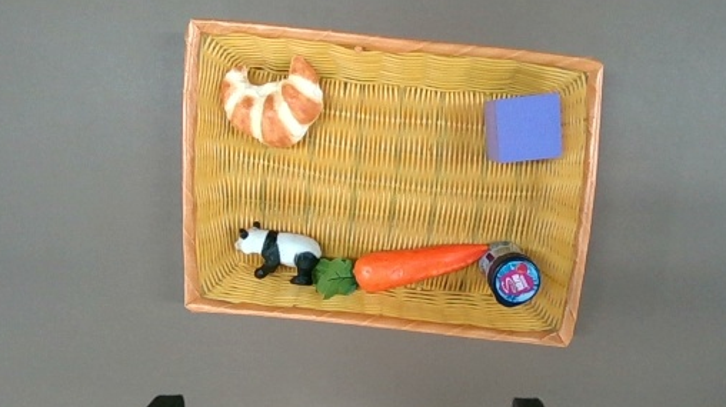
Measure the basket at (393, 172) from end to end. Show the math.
Actual span ≈ 40.2 cm
Edge pixels: (182, 163), (592, 202)
Apparent span = √((592 - 182)² + (202 - 163)²) = 412 px
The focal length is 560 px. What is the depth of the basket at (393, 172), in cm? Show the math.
Distance = focal length × actual span / apparent span = 560 × 40.2 / 412 = 54.6 cm
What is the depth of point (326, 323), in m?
0.627
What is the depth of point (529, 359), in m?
0.631
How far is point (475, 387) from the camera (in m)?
0.637
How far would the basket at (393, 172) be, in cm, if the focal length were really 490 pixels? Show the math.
Distance = focal length × actual span / apparent span = 490 × 40.2 / 412 = 47.8 cm
